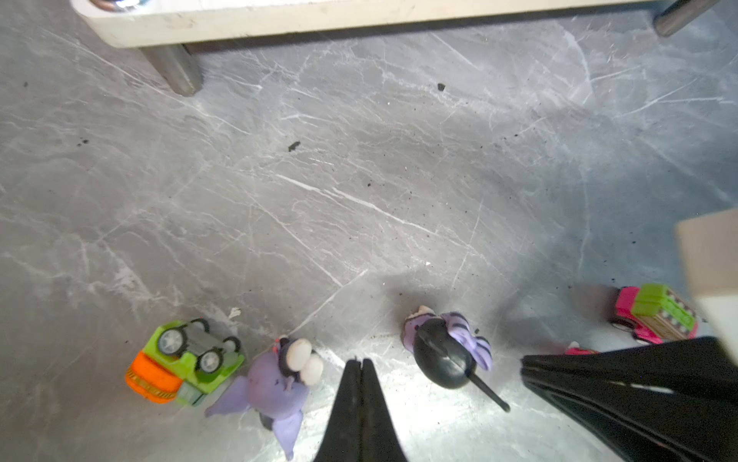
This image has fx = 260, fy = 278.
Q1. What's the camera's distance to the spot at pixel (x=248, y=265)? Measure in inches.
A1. 6.9

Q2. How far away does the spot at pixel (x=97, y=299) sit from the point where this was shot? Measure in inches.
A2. 6.2

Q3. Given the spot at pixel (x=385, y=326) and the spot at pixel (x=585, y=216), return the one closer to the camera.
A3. spot at pixel (x=385, y=326)

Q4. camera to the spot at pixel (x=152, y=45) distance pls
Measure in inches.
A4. 5.6

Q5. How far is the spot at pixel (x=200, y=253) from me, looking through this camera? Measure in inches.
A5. 6.7

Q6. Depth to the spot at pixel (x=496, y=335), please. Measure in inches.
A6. 7.5

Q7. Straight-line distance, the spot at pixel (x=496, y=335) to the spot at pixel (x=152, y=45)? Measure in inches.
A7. 10.9

